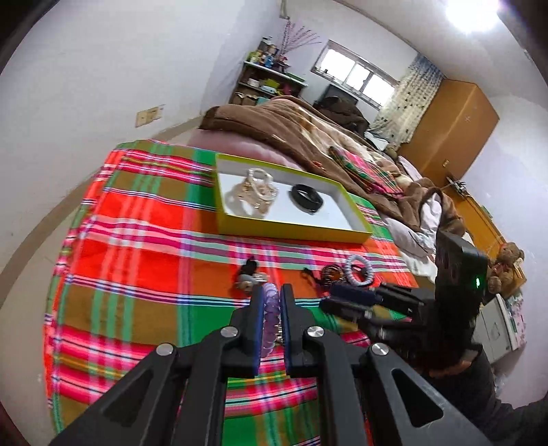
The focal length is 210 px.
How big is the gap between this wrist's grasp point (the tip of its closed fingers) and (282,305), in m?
0.029

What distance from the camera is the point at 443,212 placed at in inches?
37.57

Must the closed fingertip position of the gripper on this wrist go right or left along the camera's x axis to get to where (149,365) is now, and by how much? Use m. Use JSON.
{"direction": "left", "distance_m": 0.041}

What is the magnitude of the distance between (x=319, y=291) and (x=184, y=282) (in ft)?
0.538

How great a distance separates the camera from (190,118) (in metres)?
1.415

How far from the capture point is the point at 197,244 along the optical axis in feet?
0.749

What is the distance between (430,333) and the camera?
0.439 feet

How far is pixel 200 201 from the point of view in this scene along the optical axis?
0.280 m

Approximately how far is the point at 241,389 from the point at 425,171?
240.6 cm

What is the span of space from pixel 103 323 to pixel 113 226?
0.359 ft

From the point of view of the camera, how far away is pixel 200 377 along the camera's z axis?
53 millimetres

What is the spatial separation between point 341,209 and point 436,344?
34.3 centimetres

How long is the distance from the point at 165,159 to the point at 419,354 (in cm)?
41.7

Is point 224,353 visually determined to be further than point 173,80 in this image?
No

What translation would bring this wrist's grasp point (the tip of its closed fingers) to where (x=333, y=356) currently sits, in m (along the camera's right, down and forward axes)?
(0.022, 0.007, -0.068)

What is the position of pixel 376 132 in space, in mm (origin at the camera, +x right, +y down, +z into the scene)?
(1359, -1327, 2213)

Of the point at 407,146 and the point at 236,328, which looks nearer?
the point at 236,328

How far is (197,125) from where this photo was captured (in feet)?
5.244

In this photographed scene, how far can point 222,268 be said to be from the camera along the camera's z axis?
8.80 inches

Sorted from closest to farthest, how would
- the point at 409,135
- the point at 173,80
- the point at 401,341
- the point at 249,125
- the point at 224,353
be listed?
the point at 224,353, the point at 401,341, the point at 249,125, the point at 173,80, the point at 409,135

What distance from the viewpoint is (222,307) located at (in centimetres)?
19.3

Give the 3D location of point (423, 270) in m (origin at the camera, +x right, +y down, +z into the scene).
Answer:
(0.634, 0.140, 0.700)

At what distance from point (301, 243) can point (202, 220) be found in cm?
14.3

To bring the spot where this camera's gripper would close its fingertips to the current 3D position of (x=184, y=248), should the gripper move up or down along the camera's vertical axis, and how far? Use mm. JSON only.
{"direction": "up", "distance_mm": 21}

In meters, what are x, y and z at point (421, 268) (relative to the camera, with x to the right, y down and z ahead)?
(0.622, 0.131, 0.702)

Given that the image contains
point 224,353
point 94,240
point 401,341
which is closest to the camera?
point 224,353

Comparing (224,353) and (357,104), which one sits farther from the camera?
(357,104)
